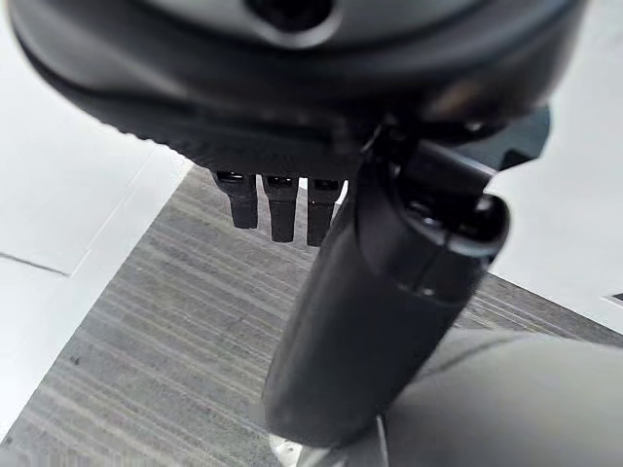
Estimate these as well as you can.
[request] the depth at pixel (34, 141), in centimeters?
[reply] roughly 40.1 cm
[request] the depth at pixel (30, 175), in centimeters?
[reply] roughly 41.4 cm
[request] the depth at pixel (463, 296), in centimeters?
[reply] roughly 6.0 cm
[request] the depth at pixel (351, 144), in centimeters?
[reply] roughly 6.1 cm
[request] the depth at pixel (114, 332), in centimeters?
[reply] roughly 62.5 cm
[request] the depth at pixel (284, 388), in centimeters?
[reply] roughly 9.1 cm
